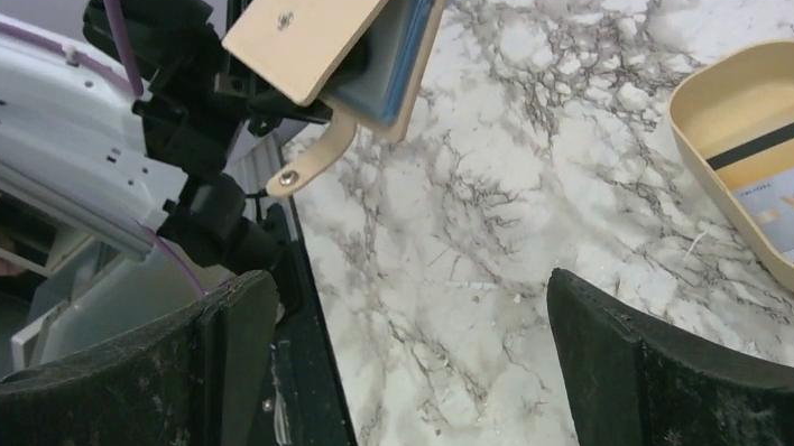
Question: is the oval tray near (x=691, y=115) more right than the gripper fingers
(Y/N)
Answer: Y

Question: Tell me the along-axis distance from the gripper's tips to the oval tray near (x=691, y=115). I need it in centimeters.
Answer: approximately 22.1 cm

